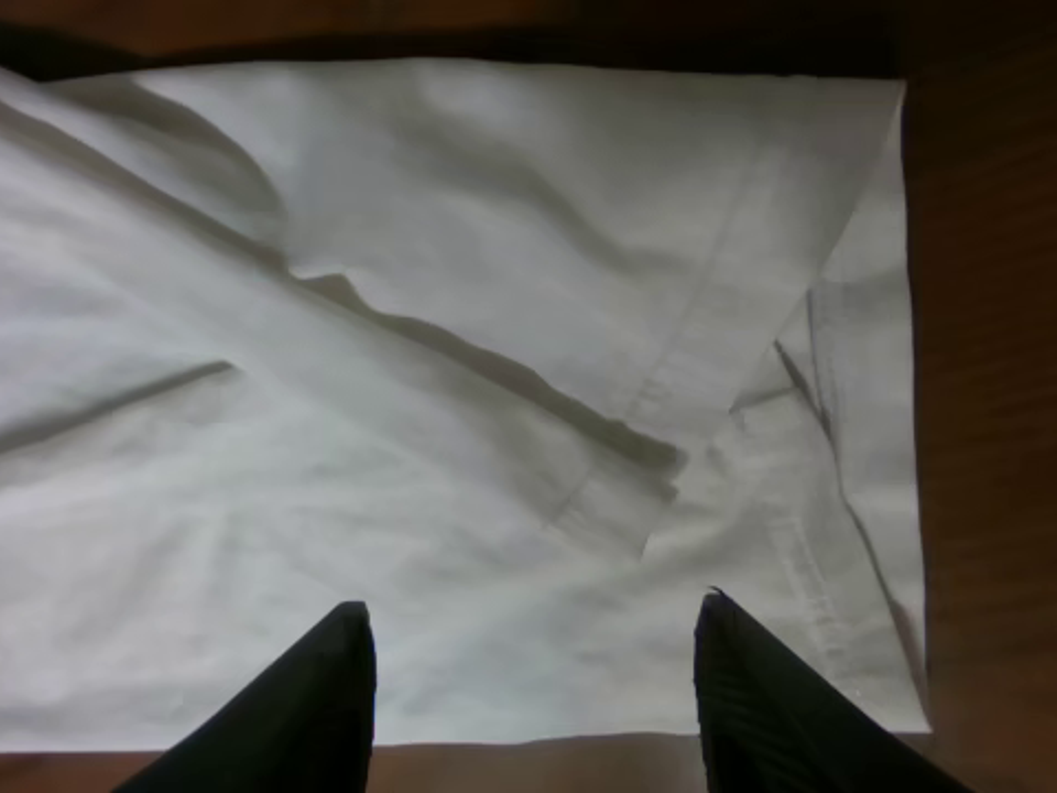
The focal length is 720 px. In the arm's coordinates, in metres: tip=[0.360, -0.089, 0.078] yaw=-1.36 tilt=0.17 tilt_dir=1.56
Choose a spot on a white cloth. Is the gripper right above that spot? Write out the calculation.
White cloth: pixel (507, 443)
Where the gripper would land: (591, 402)
Gap right in the image ≈ -0.020 m
Gap up in the image ≈ -0.013 m
Image right, in the arm's axes = (cos(yaw), sin(yaw)) = (cos(-1.36), sin(-1.36)) = (0.209, -0.978)
Image up, in the arm's axes = (-sin(yaw), cos(yaw)) = (0.978, 0.209)
Move = gap right * image right + gap up * image up = -0.020 * (0.209, -0.978) + (-0.013) * (0.978, 0.209) = (-0.017, 0.017) m
Goal = tip + move = (0.360, -0.089) + (-0.017, 0.017) = (0.343, -0.072) m
Distance to move = sqrt((-0.017)^2 + 0.017^2) = 0.024 m
Lined up (within 0.02 m)? 0.024 >= 0.02, so no
